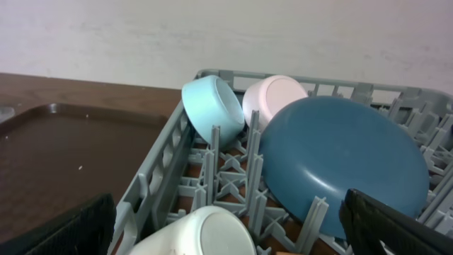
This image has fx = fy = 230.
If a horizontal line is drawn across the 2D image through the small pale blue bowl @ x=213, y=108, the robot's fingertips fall below it.
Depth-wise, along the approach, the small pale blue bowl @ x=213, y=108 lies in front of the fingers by 9 inches.
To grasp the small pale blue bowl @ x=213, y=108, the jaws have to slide left.
